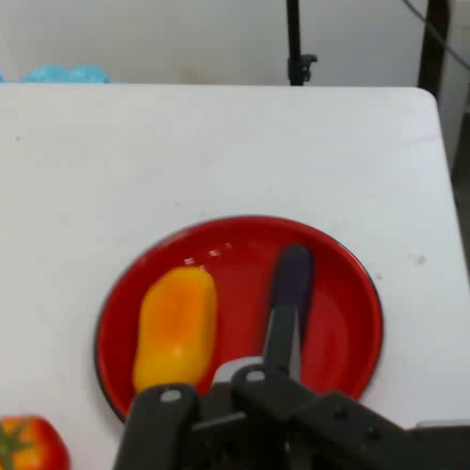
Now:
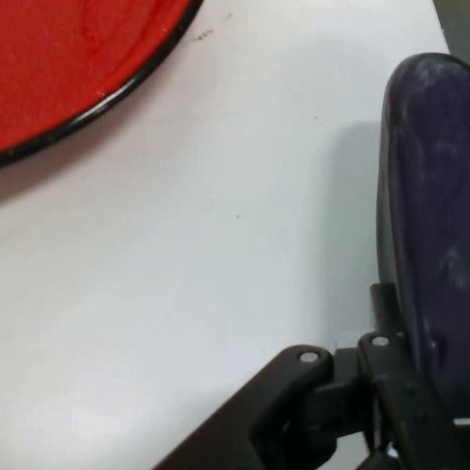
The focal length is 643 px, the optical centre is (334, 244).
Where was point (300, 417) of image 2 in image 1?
out of view
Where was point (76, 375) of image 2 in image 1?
out of view
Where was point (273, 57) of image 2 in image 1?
[409, 418]
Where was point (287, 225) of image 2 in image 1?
out of view
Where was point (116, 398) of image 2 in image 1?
out of view
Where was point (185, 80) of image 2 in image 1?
hidden
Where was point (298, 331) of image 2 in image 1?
out of view
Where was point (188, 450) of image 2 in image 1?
on the gripper
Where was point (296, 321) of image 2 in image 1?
out of view
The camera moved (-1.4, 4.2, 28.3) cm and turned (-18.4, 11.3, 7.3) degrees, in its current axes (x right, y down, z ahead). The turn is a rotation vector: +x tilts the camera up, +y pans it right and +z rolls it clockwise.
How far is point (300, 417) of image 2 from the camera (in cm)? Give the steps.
Same point in image 1: out of view, so can't triangulate
Depth ≈ 13.6 cm
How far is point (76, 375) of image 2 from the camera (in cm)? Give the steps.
Same point in image 1: out of view, so can't triangulate
Depth ≈ 20.7 cm
